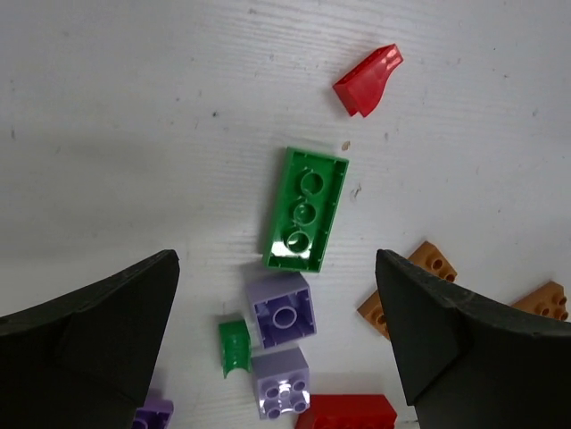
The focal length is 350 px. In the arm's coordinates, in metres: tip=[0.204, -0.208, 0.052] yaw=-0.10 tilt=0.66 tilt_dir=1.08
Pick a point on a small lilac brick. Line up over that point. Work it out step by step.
Small lilac brick: pixel (280, 298)
Going straight down, the gripper lands at: (255, 229)
Error right in the picture ≈ 0.010 m
Error up in the picture ≈ -0.035 m
Picture right, in the arm's axes = (cos(yaw), sin(yaw)) = (cos(-0.10), sin(-0.10)) = (0.995, -0.100)
Picture up, in the arm's axes = (-sin(yaw), cos(yaw)) = (0.100, 0.995)
Move = error right × picture right + error up × picture up = 0.010 × (0.995, -0.100) + (-0.035) × (0.100, 0.995) = (0.006, -0.036) m
New position = tip + move = (0.204, -0.208) + (0.006, -0.036) = (0.210, -0.244) m
Distance to move = √(0.006² + (-0.036)²) = 0.036 m
Lined up before moving (within 0.02 m)? 0.036 ≥ 0.02, so no
